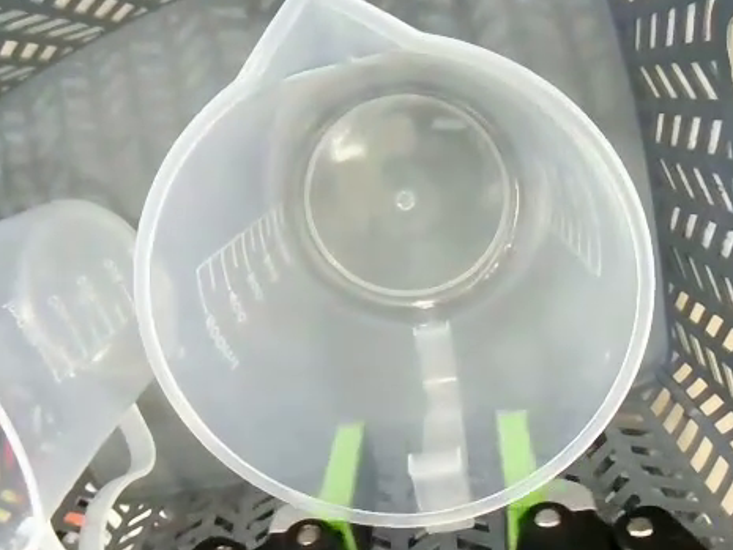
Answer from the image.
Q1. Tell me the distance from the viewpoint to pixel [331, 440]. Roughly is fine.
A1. Maybe 5 in.

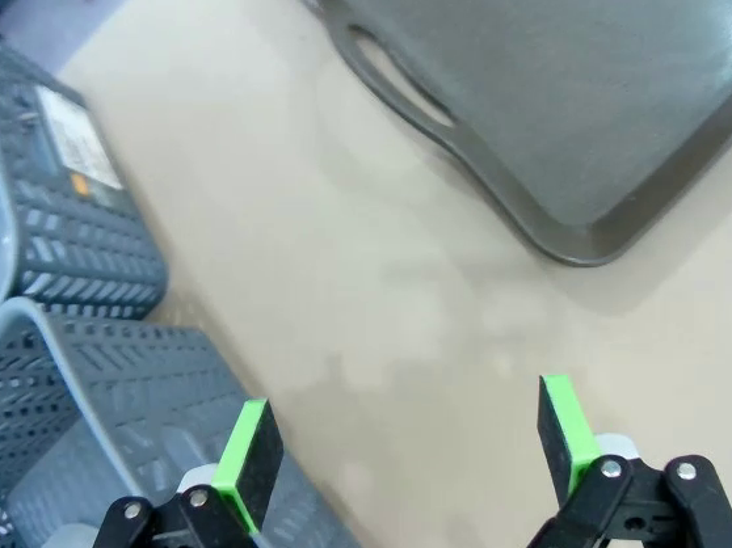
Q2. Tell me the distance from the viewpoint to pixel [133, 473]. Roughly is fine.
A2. Maybe 5 in.

